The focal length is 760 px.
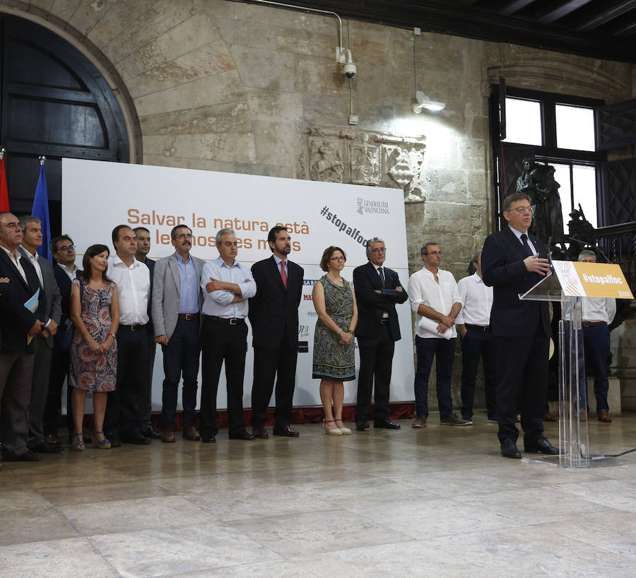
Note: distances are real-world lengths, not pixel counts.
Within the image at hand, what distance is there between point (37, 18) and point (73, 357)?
3.83 m

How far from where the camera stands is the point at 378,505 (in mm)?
3203

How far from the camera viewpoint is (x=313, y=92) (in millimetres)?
8336

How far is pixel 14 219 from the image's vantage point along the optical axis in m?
4.71

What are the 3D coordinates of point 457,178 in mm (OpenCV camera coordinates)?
(1670, -1323, 9086)

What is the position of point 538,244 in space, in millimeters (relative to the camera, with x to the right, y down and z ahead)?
(1386, -278, 4781)

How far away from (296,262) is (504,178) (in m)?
3.55

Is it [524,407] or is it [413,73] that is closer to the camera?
[524,407]

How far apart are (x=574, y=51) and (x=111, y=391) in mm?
7681

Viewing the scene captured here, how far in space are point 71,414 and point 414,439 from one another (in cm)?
247

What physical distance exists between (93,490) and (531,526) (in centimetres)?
201

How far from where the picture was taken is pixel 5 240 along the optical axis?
470 centimetres

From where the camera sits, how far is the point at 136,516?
3023 mm

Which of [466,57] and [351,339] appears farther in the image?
[466,57]

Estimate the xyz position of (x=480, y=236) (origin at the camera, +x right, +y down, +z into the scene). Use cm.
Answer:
(194, -63, 908)

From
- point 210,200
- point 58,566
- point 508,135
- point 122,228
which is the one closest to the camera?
point 58,566

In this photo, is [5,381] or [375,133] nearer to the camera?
[5,381]

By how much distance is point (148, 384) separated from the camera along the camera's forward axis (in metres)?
5.82

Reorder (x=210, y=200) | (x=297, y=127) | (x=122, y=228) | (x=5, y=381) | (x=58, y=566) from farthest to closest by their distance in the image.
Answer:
(x=297, y=127), (x=210, y=200), (x=122, y=228), (x=5, y=381), (x=58, y=566)

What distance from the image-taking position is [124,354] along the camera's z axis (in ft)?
18.0

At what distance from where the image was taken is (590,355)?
7.55 meters

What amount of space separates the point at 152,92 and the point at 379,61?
270 cm

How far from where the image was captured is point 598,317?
24.5ft
